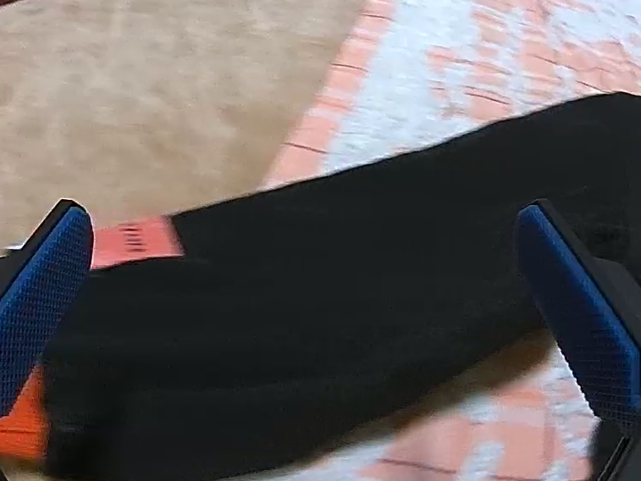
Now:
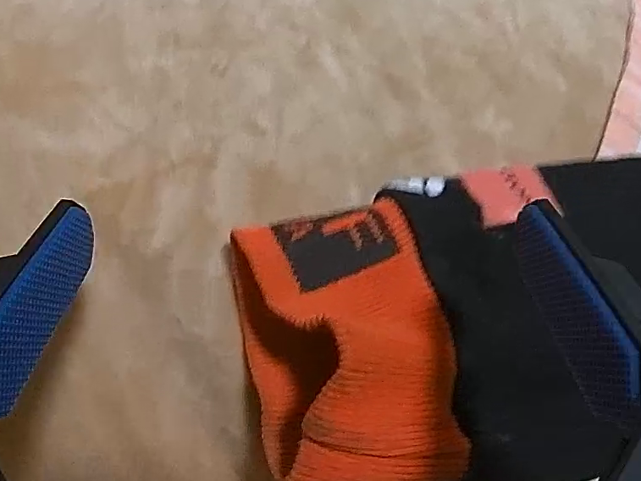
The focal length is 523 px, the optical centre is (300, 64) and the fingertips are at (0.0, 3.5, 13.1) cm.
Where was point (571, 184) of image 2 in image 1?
[205, 224]
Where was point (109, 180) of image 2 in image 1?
out of view
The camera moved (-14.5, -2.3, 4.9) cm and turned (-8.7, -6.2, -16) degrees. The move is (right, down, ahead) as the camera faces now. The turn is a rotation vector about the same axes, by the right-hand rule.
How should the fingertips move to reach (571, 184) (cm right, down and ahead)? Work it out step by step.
Match in image 1: (205, 224)
Lens distortion: too large to triangulate
Estimated depth ≈ 19.3 cm
Right of the camera ≈ 11.4 cm
Down from the camera ≈ 5.0 cm
Offset = (right, down, depth) − fingertips = (11.4, 5.0, 19.3) − (0.0, 3.5, 13.1) = (11.4, 1.5, 6.2) cm
Would the fingertips close on that exact spot? no
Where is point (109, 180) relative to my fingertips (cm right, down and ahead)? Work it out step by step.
Match in image 1: out of view, so can't triangulate
Estimated depth ≈ 15.6 cm
Right of the camera ≈ -6.1 cm
Down from the camera ≈ 3.7 cm
Offset = (right, down, depth) − fingertips = (-6.1, 3.7, 15.6) − (0.0, 3.5, 13.1) = (-6.1, 0.2, 2.5) cm
Would the fingertips close on that exact spot? no
